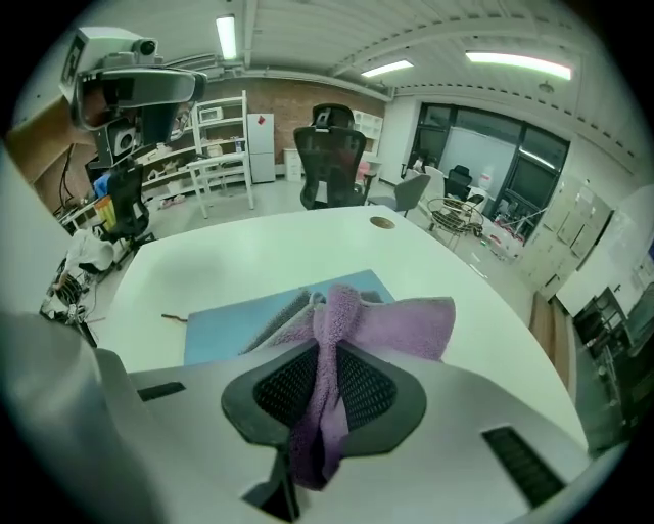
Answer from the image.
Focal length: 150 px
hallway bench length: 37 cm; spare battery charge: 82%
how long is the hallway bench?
the hallway bench is 37 cm long.

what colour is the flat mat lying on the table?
the mat is blue.

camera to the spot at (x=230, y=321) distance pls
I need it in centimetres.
12.5 centimeters

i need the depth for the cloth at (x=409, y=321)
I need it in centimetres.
11.8 centimeters

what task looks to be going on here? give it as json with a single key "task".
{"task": "handling a cloth on a table"}

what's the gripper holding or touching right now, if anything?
a fuzzy cloth

